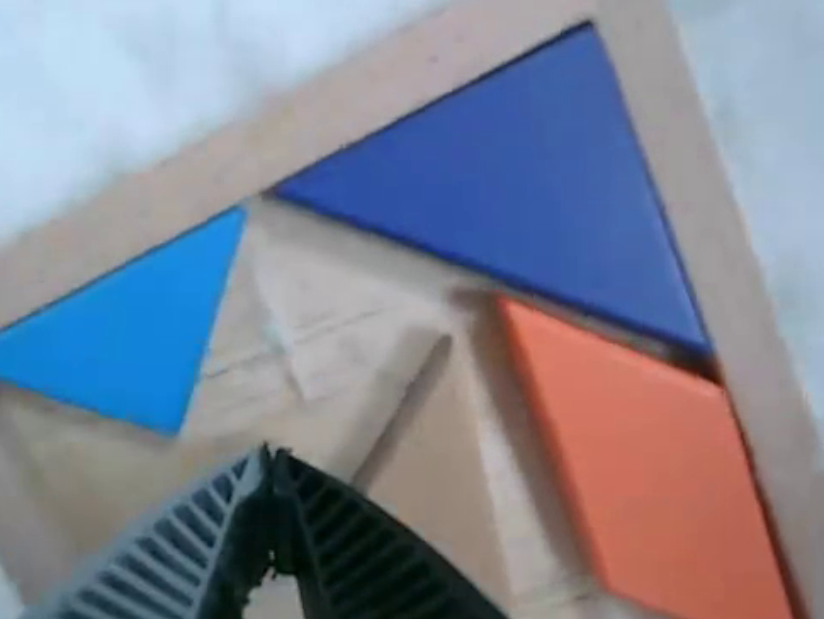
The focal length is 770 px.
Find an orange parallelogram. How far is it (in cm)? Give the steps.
Pixel: (656, 477)
Edges: (572, 510), (745, 449)
Size in the image = √((745 - 572)² + (510 - 449)²) = 183 px
Actual size ≈ 2.6 cm
Depth = focal length × actual size / size in the image = 770 × 2.6 / 183 = 10.9 cm
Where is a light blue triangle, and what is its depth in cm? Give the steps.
Pixel: (121, 339)
Edges: (96, 279), (176, 431)
Size in the image = √((176 - 96)² + (431 - 279)²) = 172 px
Actual size ≈ 2.5 cm
Depth = focal length × actual size / size in the image = 770 × 2.5 / 172 = 11.2 cm
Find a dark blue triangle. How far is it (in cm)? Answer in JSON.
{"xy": [507, 203], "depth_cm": 10.8}
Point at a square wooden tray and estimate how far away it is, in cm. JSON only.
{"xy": [333, 104], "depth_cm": 10.6}
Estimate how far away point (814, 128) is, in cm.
11.1
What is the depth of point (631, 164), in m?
0.106
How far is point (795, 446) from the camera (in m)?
0.114
